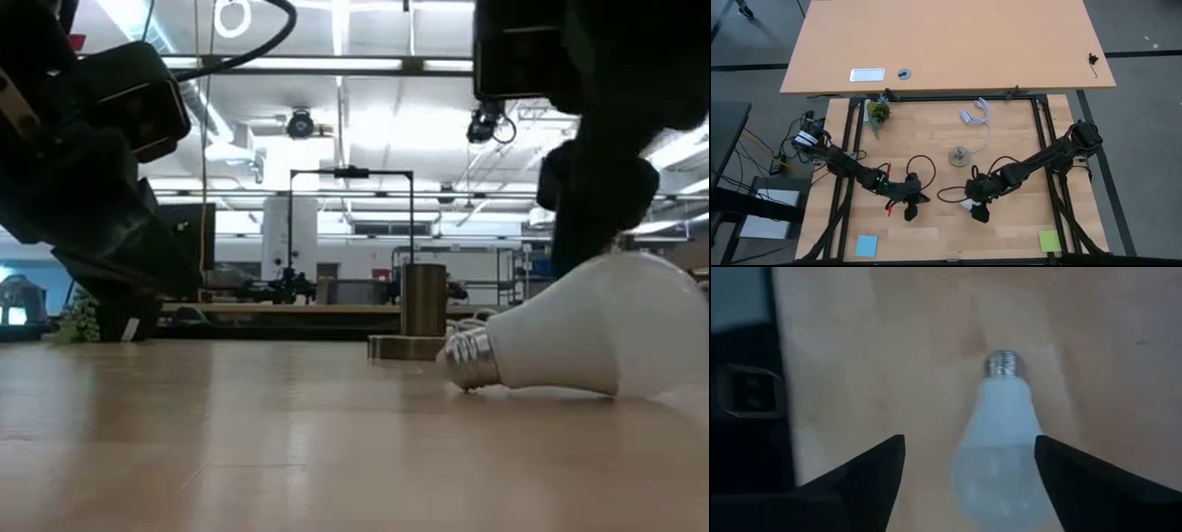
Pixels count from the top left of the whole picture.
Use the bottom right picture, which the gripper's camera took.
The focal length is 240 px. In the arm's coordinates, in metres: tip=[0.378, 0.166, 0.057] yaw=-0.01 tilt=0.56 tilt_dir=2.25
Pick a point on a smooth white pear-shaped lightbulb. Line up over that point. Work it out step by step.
Smooth white pear-shaped lightbulb: at (1000, 433)
Going straight down, the gripper lands at: (992, 433)
Gap right in the picture: about 0.005 m
Gap up in the picture: about 0.001 m
Picture right, in the arm's axes = (cos(yaw), sin(yaw)) = (cos(-0.01), sin(-0.01)) = (1.000, -0.010)
Picture up, in the arm's axes = (-sin(yaw), cos(yaw)) = (0.010, 1.000)
Move = gap right * picture right + gap up * picture up = 0.005 * (1.000, -0.010) + 0.001 * (0.010, 1.000) = (0.005, 0.001) m
Goal = tip + move = (0.378, 0.166) + (0.005, 0.001) = (0.383, 0.167) m
Distance to move = sqrt(0.005^2 + 0.001^2) = 0.005 m
Already lined up (within 0.02 m)? 0.005 < 0.02, so yes
